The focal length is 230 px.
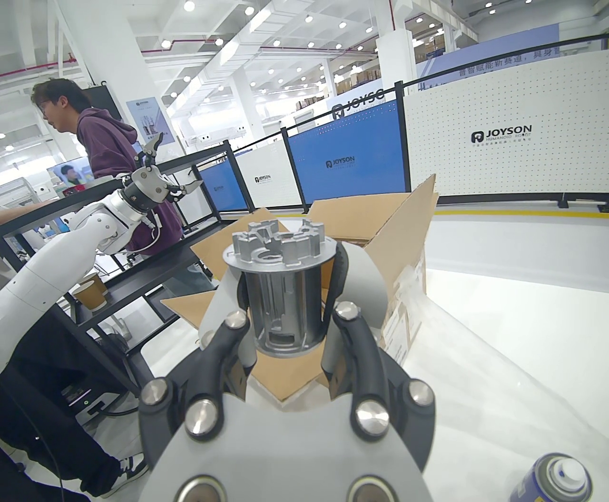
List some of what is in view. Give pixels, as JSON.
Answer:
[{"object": "metal housing", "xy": [278, 246]}]

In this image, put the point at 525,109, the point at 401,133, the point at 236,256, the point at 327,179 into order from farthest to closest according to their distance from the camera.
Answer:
the point at 327,179, the point at 401,133, the point at 525,109, the point at 236,256

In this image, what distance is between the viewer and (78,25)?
6.773 feet

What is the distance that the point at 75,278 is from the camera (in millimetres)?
430

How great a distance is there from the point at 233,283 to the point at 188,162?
0.939 meters

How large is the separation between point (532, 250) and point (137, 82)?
4.142 m

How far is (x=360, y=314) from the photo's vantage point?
8.0 cm

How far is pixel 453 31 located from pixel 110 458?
6.999m

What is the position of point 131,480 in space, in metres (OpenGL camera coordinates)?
(-0.634, -0.882, -0.848)

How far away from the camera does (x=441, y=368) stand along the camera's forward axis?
14.06 inches

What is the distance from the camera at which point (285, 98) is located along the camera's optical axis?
5.603 metres

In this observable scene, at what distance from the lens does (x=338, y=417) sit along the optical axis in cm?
5.7

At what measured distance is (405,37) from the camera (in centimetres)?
332.3

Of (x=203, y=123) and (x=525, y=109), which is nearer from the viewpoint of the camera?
(x=525, y=109)

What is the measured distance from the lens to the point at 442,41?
3.947 m

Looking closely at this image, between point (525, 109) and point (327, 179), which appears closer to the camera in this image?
point (525, 109)

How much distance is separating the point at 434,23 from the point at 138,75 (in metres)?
5.250

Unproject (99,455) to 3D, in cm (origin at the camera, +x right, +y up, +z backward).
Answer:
(-69.2, -71.2, -76.9)
